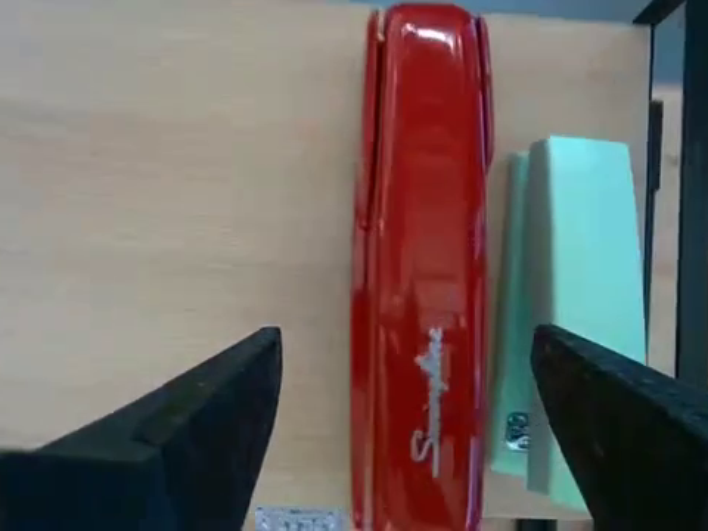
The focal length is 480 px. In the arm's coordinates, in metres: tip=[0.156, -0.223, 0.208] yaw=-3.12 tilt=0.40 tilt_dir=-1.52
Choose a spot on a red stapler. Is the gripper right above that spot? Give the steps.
Red stapler: at (418, 304)
Where the gripper would land: (411, 333)
Error right in the image ≈ 0.002 m
Error up in the image ≈ 0.008 m
Image right, in the arm's axes = (cos(yaw), sin(yaw)) = (cos(-3.12), sin(-3.12)) = (-1.000, -0.022)
Image up, in the arm's axes = (-sin(yaw), cos(yaw)) = (0.022, -1.000)
Move = error right · image right + error up · image up = 0.002 · (-1.000, -0.022) + 0.008 · (0.022, -1.000) = (-0.002, -0.008) m
New position = tip + move = (0.156, -0.223) + (-0.002, -0.008) = (0.154, -0.231) m
Distance to move = √((-0.002)² + (-0.008)²) = 0.008 m
Lined up (within 0.02 m)? 0.008 < 0.02, so yes
